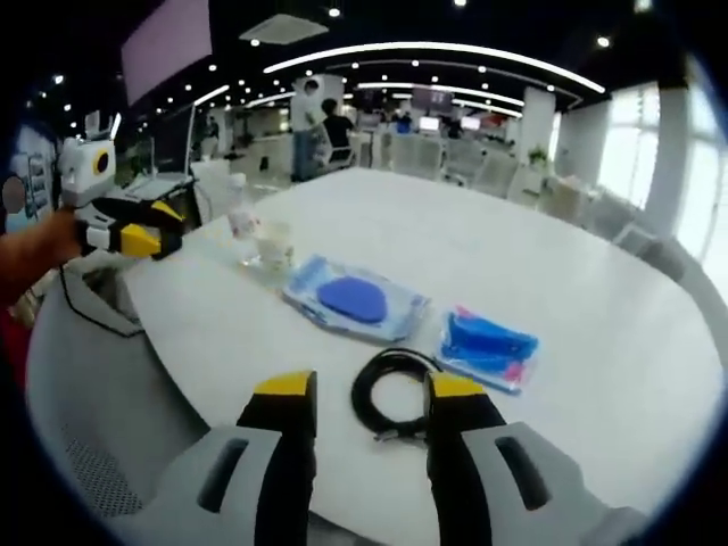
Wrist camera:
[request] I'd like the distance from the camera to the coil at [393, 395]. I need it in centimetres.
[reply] Looks like 24.5 cm.
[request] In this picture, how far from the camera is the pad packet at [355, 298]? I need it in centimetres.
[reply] Estimated at 36.2 cm.
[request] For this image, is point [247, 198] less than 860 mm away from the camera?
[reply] Yep
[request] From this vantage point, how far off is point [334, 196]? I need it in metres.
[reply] 0.808 m from the camera.
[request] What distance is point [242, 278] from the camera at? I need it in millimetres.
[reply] Its depth is about 407 mm.
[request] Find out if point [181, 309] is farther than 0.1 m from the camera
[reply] Yep
